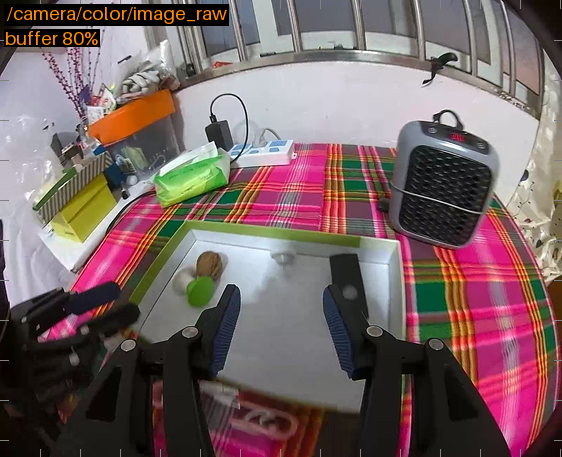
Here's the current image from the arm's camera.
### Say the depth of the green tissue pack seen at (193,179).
0.340 metres

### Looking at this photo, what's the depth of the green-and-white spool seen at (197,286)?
0.185 metres

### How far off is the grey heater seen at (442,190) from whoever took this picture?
0.161 metres

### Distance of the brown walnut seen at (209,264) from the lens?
0.207 metres

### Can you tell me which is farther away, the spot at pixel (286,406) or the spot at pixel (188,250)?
the spot at pixel (188,250)

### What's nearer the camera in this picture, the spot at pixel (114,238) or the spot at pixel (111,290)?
the spot at pixel (111,290)

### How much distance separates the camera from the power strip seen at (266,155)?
0.387 metres

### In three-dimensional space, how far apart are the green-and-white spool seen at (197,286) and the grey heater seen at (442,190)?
0.252 metres

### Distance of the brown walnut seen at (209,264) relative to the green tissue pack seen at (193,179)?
0.198 metres

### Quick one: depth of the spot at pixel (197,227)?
0.250 metres

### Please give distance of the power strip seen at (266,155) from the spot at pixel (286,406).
0.384 metres

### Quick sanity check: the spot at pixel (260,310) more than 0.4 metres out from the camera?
no

